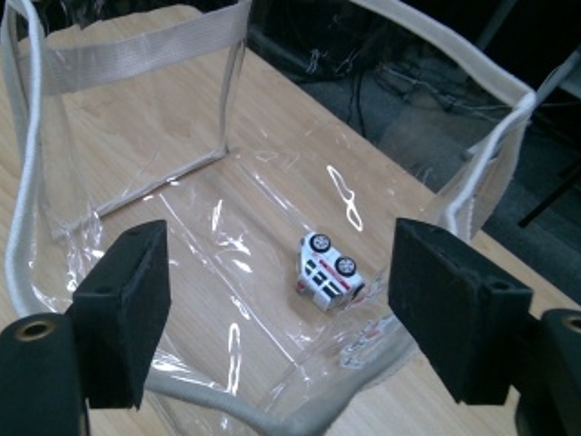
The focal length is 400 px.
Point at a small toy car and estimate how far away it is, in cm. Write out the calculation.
Location: (331, 282)
Edges: (299, 252), (350, 298)
Apparent size = sqrt((350 - 299)^2 + (298 - 252)^2) = 69 px
True size: about 5.5 cm
Depth = focal length * true size / apparent size = 400 * 5.5 / 69 = 31.9 cm
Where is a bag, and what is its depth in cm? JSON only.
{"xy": [144, 149], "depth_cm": 40.3}
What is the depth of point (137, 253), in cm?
8.2
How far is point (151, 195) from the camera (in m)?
0.372
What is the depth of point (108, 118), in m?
0.420
